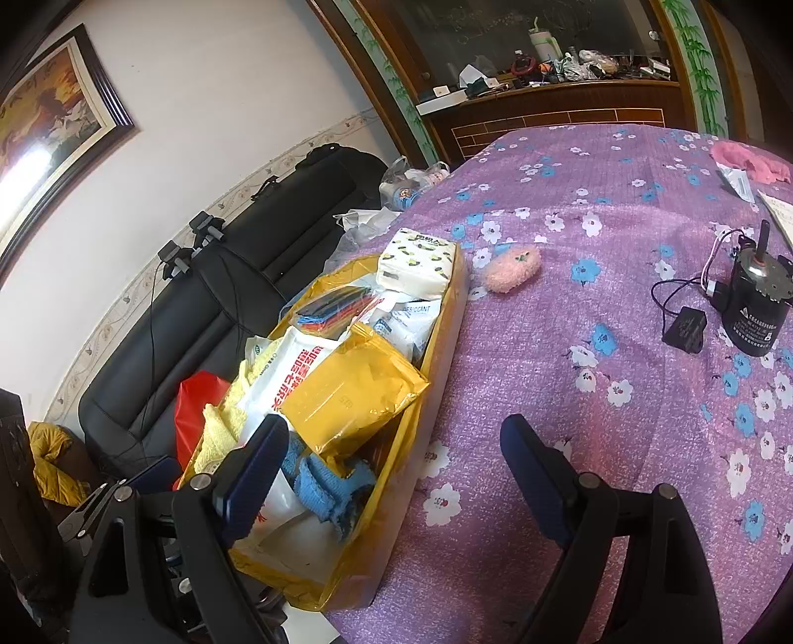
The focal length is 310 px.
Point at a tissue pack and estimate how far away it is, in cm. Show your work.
Pixel: (419, 262)
Endpoints: (381, 255), (451, 275)
Apparent size = sqrt((451 - 381)^2 + (275 - 255)^2) = 73 px
Actual size ≈ 5.5 cm
Depth = focal length * actual size / apparent size = 310 * 5.5 / 73 = 23.4 cm
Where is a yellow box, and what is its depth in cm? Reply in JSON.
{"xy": [440, 347], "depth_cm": 20.0}
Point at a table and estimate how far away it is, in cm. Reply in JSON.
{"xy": [619, 247], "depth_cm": 22.5}
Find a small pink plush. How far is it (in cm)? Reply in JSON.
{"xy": [513, 270], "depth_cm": 23.7}
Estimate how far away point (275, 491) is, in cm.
15.6
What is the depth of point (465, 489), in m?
0.161
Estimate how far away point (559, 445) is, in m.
0.150
